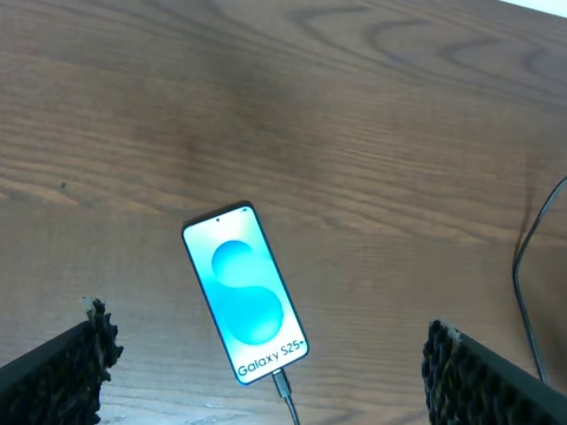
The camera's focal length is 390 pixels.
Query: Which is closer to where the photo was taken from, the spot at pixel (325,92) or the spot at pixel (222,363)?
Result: spot at pixel (222,363)
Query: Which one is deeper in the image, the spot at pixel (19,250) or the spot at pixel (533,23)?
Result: spot at pixel (533,23)
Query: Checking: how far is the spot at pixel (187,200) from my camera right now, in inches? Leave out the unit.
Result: 14.9
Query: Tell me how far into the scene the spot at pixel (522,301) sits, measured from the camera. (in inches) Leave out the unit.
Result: 18.0
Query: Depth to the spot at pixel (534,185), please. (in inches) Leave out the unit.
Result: 19.6
